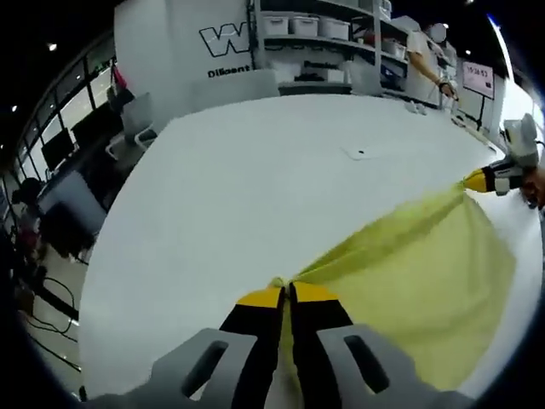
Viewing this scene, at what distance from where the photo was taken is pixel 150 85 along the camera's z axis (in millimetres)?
1328

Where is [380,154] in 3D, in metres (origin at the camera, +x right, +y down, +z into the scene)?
(0.193, -0.093, 0.289)

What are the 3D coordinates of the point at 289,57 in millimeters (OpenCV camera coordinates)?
(176, -1978, 1835)

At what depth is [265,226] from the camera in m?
0.19

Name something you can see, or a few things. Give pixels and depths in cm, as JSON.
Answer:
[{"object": "large white desk", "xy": [255, 196], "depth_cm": 22.5}, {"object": "cloth", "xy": [409, 290], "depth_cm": 11.1}]

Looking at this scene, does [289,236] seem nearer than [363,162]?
Yes

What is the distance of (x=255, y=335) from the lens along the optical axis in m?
0.06

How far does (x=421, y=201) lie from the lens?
0.19m

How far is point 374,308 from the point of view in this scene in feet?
0.35

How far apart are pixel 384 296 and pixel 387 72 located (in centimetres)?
358.7

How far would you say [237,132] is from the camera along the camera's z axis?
15.64 inches

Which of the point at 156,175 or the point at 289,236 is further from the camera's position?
the point at 156,175

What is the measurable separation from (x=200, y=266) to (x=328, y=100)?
73.4 centimetres

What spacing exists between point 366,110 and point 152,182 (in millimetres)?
686

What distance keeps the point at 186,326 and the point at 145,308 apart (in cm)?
5.4

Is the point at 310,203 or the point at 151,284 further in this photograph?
the point at 310,203

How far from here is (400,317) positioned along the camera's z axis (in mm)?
95

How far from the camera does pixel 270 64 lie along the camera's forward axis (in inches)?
62.28
